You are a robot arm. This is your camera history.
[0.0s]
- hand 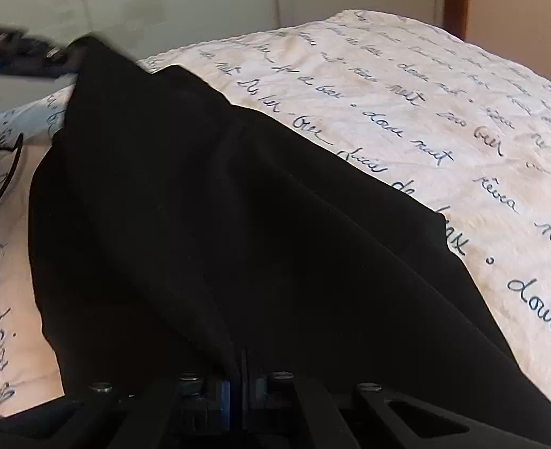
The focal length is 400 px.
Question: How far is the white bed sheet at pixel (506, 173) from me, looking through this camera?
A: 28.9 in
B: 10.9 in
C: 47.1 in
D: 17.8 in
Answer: B

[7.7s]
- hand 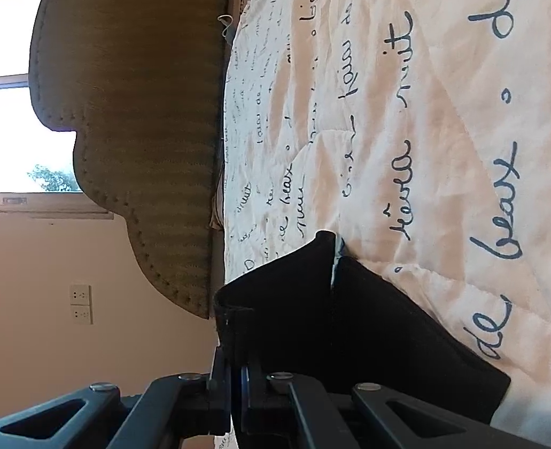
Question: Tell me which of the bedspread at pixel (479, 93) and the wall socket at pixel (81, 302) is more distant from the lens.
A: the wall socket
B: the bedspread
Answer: A

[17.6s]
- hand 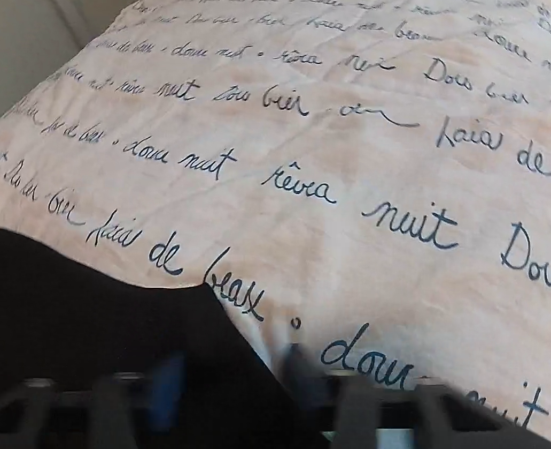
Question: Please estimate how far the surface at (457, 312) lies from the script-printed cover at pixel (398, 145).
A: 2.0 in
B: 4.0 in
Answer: B

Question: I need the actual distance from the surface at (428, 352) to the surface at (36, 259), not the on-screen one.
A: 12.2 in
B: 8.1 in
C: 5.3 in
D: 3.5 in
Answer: B

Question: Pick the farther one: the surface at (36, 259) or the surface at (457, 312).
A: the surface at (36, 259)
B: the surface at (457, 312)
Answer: A

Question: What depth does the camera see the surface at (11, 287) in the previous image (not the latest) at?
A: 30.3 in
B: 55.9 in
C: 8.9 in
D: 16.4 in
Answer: B

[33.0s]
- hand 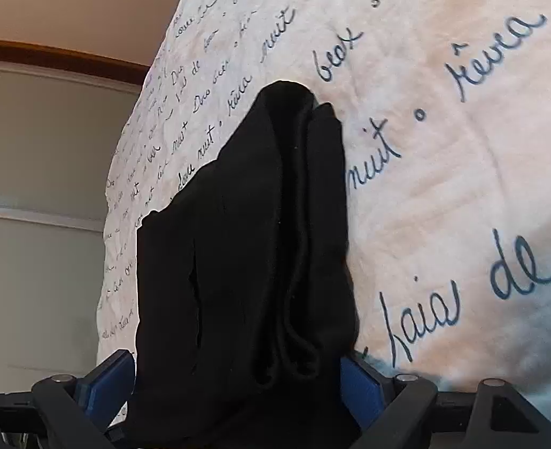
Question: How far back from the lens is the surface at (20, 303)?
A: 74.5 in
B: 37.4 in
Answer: B

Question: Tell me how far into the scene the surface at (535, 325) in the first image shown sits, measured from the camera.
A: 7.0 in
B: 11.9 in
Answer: A

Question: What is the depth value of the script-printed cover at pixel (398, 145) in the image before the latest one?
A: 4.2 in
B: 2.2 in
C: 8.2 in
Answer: C

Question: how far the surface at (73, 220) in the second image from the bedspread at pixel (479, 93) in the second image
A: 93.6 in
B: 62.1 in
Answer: B

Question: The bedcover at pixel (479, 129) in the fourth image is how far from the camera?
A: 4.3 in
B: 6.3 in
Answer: A

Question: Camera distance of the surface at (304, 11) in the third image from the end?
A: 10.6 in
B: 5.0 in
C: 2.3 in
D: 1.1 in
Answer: A

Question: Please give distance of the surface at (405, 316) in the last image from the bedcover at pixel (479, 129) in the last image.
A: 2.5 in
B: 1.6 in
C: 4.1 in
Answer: A

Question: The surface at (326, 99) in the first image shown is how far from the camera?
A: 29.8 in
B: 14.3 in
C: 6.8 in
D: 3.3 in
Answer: B

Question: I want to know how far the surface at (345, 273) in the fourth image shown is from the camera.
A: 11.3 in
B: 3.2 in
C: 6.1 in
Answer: C

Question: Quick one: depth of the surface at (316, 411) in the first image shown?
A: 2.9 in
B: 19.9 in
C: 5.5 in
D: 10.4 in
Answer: A

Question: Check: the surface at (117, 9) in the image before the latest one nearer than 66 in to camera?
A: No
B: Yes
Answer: B

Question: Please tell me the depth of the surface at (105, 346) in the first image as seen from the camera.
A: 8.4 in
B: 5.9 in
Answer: B

